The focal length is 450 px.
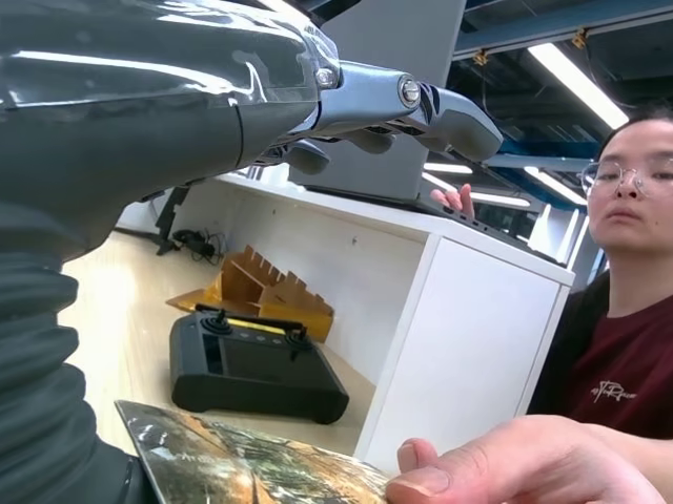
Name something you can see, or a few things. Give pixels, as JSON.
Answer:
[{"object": "ID card", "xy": [248, 467]}]

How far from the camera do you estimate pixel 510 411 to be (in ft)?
1.522

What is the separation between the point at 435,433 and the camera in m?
0.421

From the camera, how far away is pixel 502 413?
459 mm

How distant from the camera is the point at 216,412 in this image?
44.7cm
